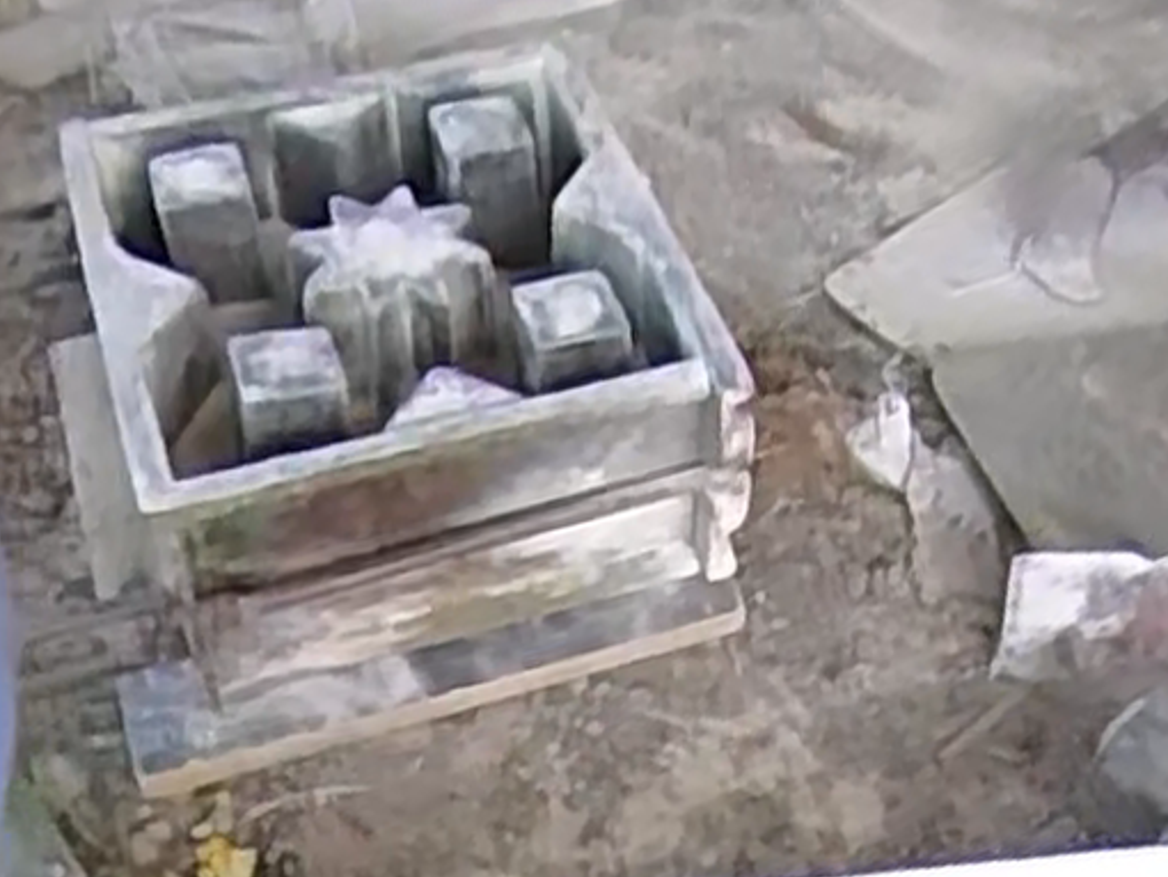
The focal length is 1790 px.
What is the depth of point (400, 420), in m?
0.69
